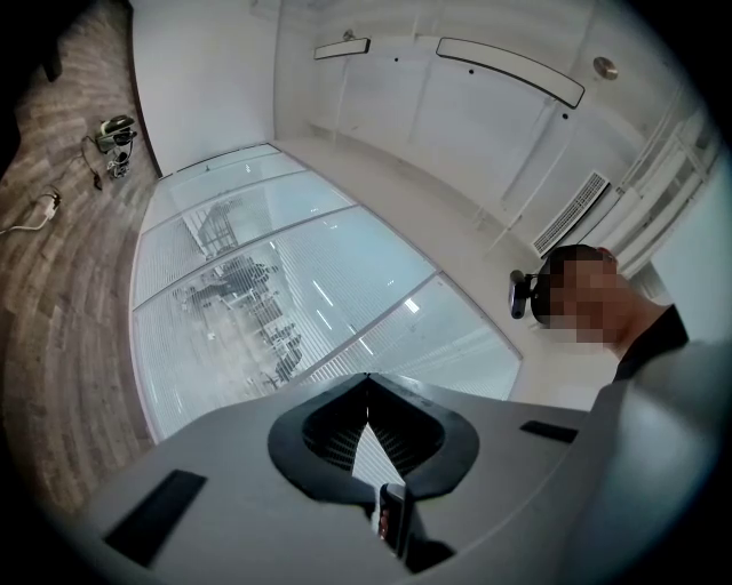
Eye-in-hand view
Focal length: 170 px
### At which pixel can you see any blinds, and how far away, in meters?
(x=264, y=307), 0.9 meters

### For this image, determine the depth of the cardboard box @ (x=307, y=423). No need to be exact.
There isn't a cardboard box in this view.

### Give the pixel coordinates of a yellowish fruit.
This image doesn't seem to have a yellowish fruit in it.

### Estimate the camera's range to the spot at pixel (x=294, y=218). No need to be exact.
Maybe 1.4 meters.

